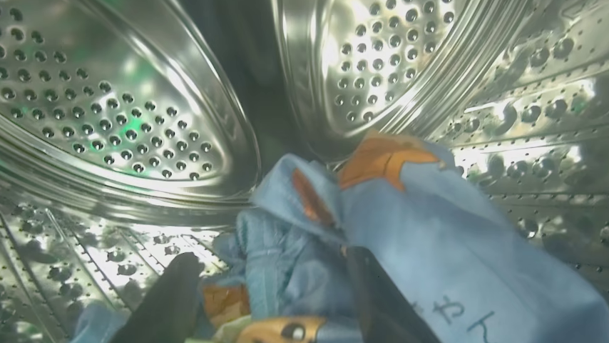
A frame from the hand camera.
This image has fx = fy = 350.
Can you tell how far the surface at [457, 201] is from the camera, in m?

I'd estimate 0.14 meters.

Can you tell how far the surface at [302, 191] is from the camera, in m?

I'd estimate 0.15 meters.

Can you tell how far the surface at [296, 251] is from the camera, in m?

I'd estimate 0.14 meters.

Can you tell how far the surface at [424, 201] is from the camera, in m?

I'd estimate 0.13 meters.

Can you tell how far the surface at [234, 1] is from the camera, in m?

I'd estimate 0.26 meters.

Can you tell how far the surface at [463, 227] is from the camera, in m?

I'd estimate 0.12 meters.

